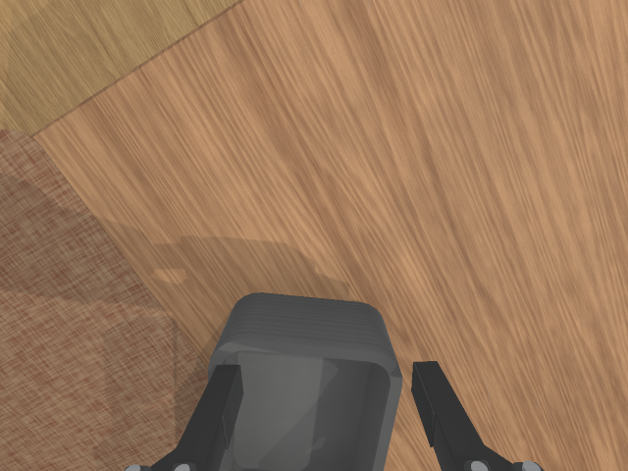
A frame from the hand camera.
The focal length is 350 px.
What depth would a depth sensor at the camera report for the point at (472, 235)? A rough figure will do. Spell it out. Nineteen centimetres.
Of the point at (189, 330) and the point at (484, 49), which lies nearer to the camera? The point at (484, 49).
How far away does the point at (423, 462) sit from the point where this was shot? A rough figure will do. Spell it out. Twenty-four centimetres.
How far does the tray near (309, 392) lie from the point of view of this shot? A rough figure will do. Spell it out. Twenty-two centimetres.
